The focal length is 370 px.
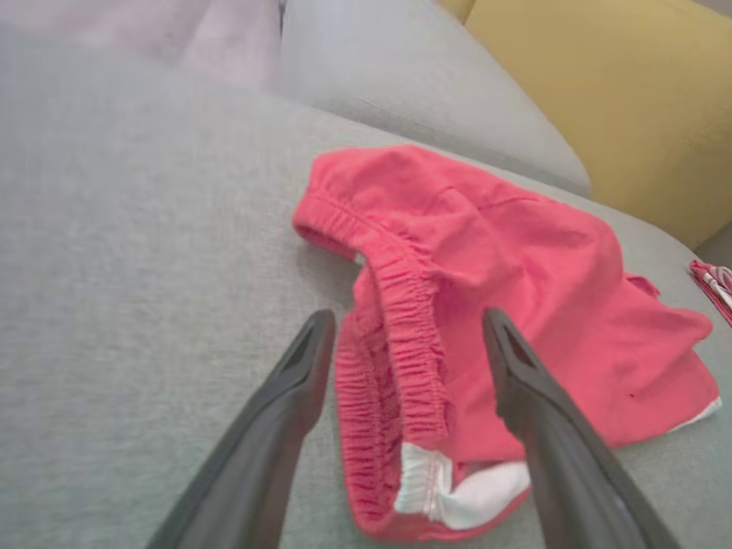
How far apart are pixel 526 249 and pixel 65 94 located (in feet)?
0.936

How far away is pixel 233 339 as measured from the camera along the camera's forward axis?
16.1 centimetres

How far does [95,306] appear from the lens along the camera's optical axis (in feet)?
0.495

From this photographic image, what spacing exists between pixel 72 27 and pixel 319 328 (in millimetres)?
1334

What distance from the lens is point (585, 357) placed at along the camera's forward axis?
8.35 inches

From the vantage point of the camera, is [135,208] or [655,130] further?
[655,130]

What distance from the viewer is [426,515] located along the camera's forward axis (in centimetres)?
11.8

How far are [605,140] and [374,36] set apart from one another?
1.672 ft

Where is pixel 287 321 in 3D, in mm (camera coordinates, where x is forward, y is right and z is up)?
(175, -36, -22)

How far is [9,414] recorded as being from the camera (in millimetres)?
121

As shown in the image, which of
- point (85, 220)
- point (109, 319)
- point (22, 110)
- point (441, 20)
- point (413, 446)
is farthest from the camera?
point (441, 20)

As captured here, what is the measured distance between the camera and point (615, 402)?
197 millimetres

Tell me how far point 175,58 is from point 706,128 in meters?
1.264

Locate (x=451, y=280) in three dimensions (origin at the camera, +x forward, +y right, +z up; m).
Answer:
(0.147, 0.034, -0.003)

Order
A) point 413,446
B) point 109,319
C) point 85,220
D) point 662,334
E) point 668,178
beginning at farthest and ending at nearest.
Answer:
point 668,178 → point 662,334 → point 85,220 → point 109,319 → point 413,446

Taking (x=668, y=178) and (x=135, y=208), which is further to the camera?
(x=668, y=178)

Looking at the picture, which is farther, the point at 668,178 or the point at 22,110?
the point at 668,178

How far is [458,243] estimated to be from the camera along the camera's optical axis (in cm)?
15.7

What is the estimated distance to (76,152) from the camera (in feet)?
0.664

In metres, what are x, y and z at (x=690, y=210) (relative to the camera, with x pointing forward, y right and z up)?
(0.674, 0.648, 0.132)

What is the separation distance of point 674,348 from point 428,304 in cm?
20.9

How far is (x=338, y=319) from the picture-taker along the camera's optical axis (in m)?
0.183

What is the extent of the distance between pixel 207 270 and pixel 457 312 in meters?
0.115
